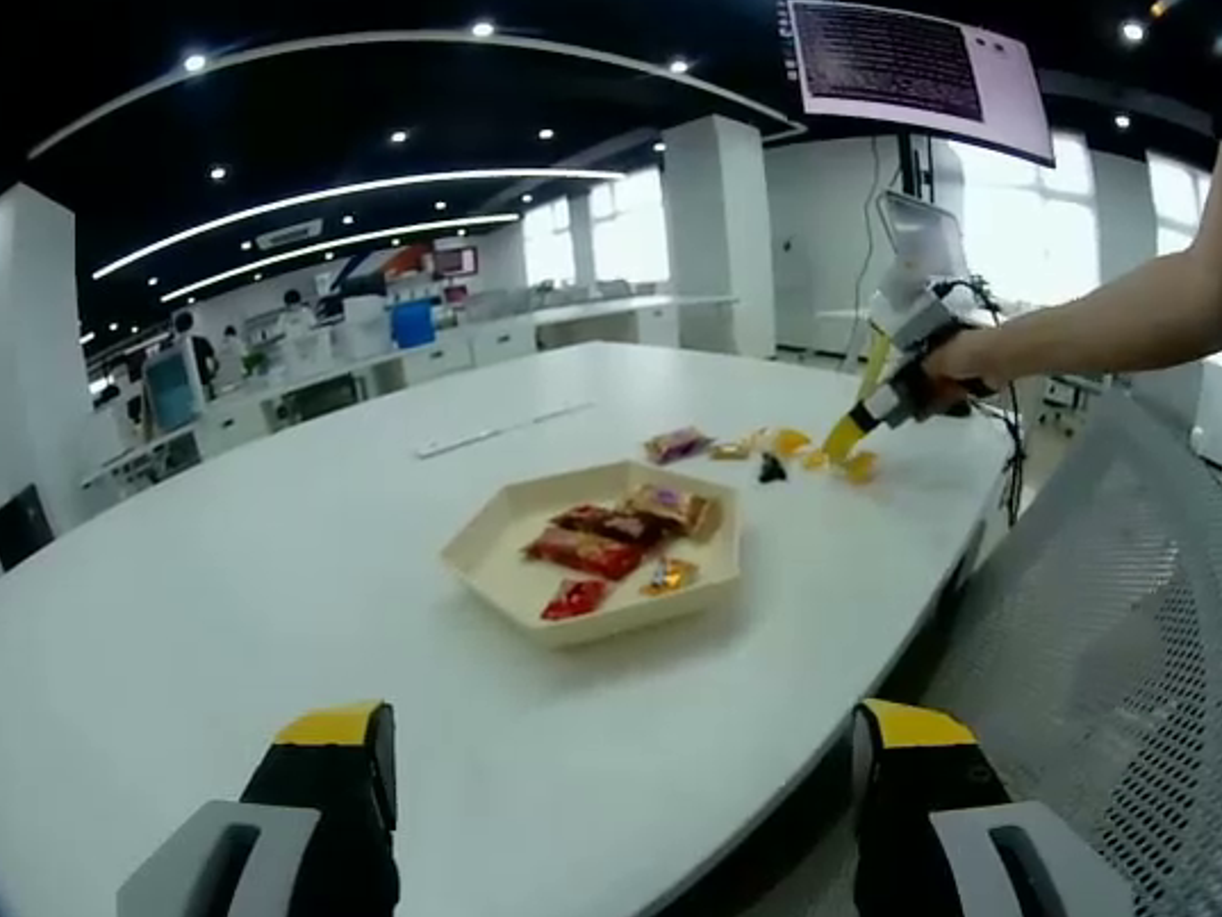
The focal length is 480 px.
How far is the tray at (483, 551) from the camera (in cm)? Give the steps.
Actual size ≈ 20.4 cm
Edges: (464, 581), (737, 522)
Size in pixels = √((737 − 464)² + (581 − 522)²) = 279 px
Distance = focal length × actual size ÷ size in pixels = 480 × 20.4 ÷ 279 = 35.1 cm
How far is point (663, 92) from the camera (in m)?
2.986
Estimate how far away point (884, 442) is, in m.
0.510
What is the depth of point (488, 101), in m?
2.838
